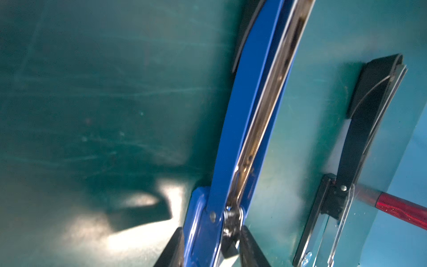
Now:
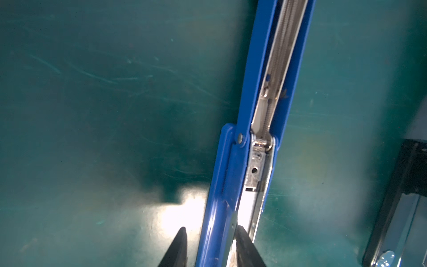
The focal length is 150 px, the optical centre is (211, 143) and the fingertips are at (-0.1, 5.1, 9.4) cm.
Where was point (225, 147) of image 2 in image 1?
[197, 214]
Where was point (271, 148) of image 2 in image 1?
[240, 219]
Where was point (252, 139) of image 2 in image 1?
[225, 217]
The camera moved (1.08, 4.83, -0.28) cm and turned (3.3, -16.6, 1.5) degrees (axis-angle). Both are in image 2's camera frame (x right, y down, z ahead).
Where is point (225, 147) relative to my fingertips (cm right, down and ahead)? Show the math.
Match in image 1: (197, 214)
Lens distortion: small
Corrected for the turn = (197, 214) rotated by (-3.3, 16.6, -1.5) degrees = (243, 226)
Shift in y = 226 - 147 = 79 px
Pixels from centre = 226 - 143 = 83 px
Depth = (focal length * move down - pixels from centre * move ahead) / shift = (150 * 4.83 - 83 * (-0.28)) / 79 = (724.5 - (-23.24)) / 79 = 747.74 / 79 = 9.5 cm
Right of the camera = (x - centre x) * depth / focal length = (225 - 211) * 9.5 / 150 = 0.9 cm
Down from the camera = (y - centre y) * depth / focal length = (147 - 143) * 9.5 / 150 = 0.3 cm
Offset = (right, down, depth) - fingertips = (0.9, 0.3, 9.5) - (-0.1, 5.1, 9.4) = (1.0, -4.8, 0.1) cm
Between the fingers? no
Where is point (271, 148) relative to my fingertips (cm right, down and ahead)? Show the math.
Match in image 1: (240, 219)
Lens distortion: small
Corrected for the turn = (240, 219) rotated by (-3.3, 16.6, -1.5) degrees = (294, 238)
Shift in y = 238 - 148 = 90 px
Pixels from centre = 238 - 143 = 95 px
Depth = (focal length * move down - pixels from centre * move ahead) / shift = (150 * 4.83 - 95 * (-0.28)) / 90 = (724.5 - (-26.6)) / 90 = 751.1 / 90 = 8.3 cm
Right of the camera = (x - centre x) * depth / focal length = (271 - 211) * 8.3 / 150 = 3.3 cm
Down from the camera = (y - centre y) * depth / focal length = (148 - 143) * 8.3 / 150 = 0.3 cm
Offset = (right, down, depth) - fingertips = (3.3, 0.3, 8.3) - (-0.1, 5.1, 9.4) = (3.4, -4.8, -1.1) cm
Between the fingers? no
